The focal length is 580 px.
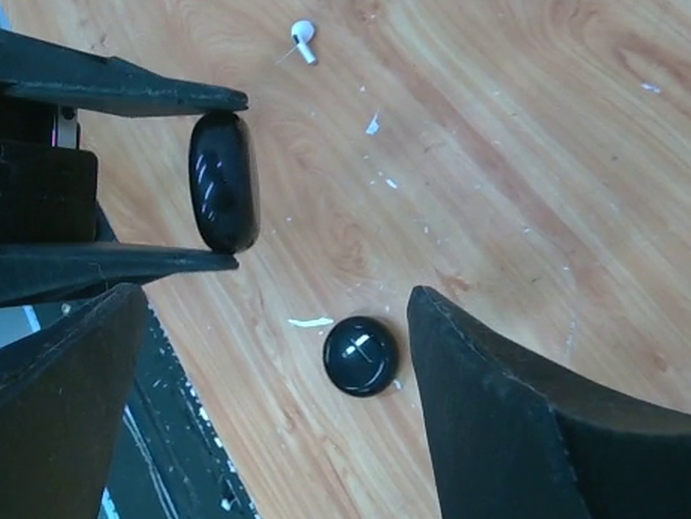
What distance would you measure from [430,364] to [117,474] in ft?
1.333

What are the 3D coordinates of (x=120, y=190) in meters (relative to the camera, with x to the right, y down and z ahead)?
(-0.194, -0.059, 0.484)

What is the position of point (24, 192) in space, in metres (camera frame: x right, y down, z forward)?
(-0.118, -0.025, 0.203)

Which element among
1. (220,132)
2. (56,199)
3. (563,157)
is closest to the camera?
(220,132)

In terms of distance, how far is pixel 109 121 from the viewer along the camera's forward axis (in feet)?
1.630

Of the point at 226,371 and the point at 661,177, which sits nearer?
the point at 661,177

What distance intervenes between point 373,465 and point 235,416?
0.351 ft

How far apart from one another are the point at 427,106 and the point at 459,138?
0.031 metres

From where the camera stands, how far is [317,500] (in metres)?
0.383

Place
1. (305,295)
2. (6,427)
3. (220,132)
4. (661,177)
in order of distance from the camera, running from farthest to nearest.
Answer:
(305,295)
(661,177)
(220,132)
(6,427)

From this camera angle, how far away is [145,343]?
0.458m

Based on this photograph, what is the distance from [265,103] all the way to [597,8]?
0.736 feet

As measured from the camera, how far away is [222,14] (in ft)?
1.477

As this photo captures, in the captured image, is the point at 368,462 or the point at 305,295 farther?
the point at 305,295

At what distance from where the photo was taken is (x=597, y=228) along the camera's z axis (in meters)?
0.323

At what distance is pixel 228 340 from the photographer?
42.3 centimetres

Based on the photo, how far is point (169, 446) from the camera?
439mm

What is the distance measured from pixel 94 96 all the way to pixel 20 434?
0.401 ft

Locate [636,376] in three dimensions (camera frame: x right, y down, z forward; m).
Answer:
(0.148, 0.059, 0.311)

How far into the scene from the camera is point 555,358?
1.077 feet

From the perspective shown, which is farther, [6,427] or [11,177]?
[11,177]

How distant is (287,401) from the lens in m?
0.398

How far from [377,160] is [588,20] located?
0.478 feet
